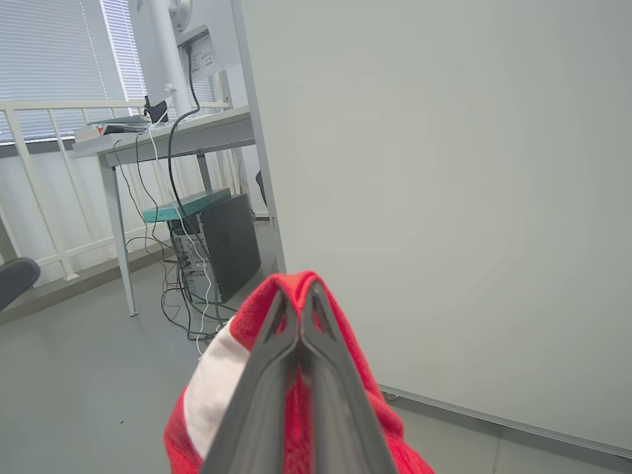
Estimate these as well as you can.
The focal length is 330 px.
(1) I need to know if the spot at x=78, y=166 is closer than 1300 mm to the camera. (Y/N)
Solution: N
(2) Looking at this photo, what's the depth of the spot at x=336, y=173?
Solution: 689 mm
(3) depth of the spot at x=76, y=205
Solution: 2108 mm
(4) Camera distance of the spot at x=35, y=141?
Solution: 1904 mm
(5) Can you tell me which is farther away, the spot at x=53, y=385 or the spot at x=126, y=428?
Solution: The spot at x=53, y=385
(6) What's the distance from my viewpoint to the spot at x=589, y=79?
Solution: 464 mm
